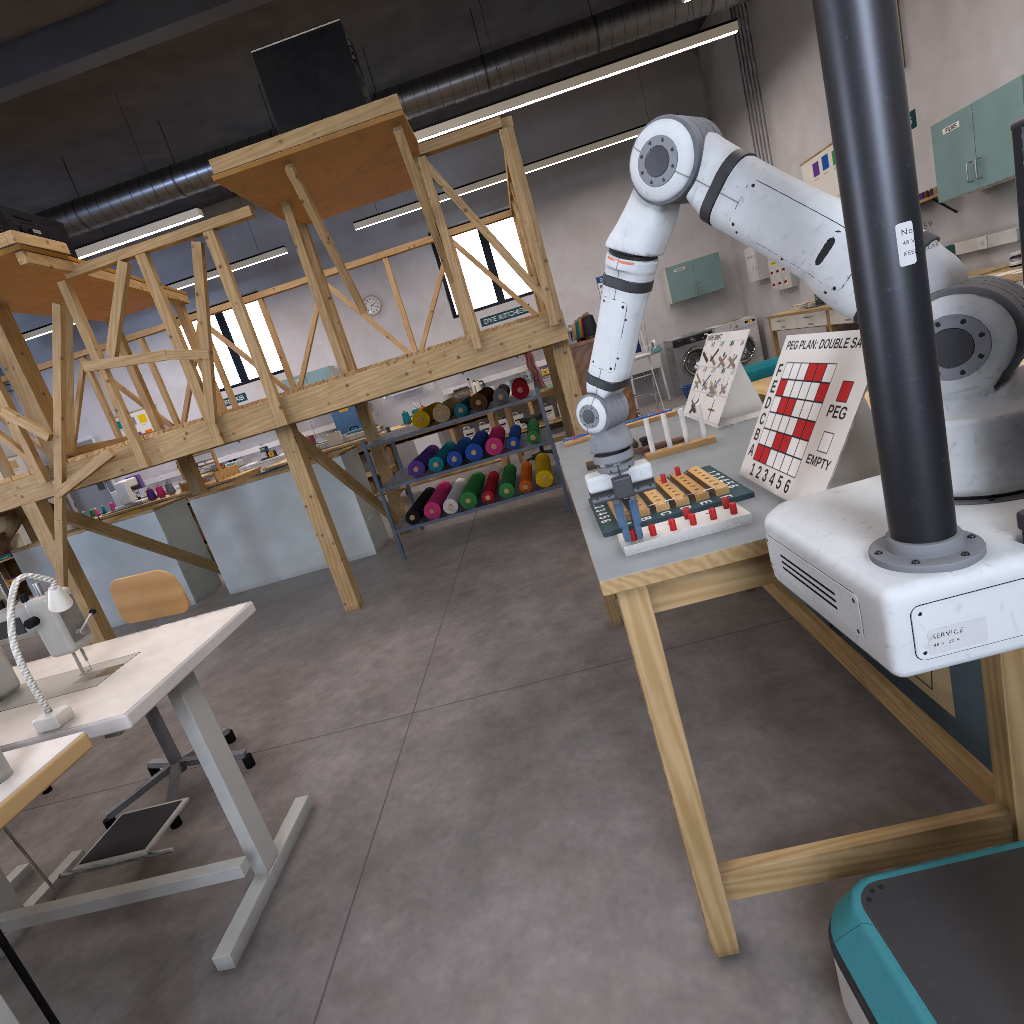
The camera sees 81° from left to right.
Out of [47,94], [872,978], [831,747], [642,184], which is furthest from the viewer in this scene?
[47,94]

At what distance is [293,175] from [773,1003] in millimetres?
3428

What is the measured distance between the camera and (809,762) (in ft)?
5.287

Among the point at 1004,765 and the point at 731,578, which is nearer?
the point at 731,578

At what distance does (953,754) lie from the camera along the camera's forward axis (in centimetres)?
128.6

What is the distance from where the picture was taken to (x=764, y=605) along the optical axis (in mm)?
2466

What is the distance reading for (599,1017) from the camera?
116.1cm

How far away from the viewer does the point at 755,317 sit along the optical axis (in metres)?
8.662

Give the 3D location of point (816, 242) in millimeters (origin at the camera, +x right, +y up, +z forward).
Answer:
(340, 301, 665)

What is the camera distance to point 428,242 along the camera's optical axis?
16.429 ft

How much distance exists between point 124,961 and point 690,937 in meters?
1.533

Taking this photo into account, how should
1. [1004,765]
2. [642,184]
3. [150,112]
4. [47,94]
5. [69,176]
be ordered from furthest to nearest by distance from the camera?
[69,176], [150,112], [47,94], [1004,765], [642,184]

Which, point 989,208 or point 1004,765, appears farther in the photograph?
point 989,208

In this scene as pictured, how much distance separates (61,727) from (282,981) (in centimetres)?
80.1

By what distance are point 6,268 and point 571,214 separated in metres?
7.497

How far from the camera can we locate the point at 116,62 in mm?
5306

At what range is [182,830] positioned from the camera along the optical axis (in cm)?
214.5

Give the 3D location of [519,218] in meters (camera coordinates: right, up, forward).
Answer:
(0.051, 1.988, 4.036)

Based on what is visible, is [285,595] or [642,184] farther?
[285,595]

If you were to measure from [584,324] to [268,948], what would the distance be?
11.623 ft

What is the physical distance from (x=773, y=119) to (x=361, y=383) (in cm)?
641.1

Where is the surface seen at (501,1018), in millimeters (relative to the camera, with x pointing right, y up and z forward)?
(-21, -1030, 1212)

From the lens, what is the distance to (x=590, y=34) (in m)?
5.974
